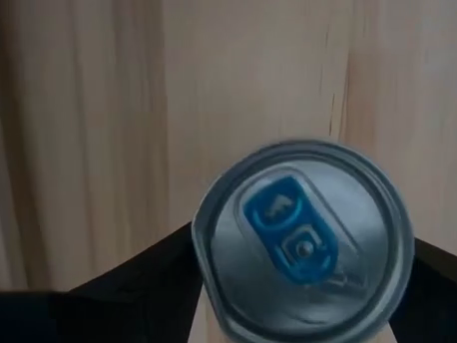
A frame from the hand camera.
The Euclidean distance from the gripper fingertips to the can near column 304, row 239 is 3.2 cm.
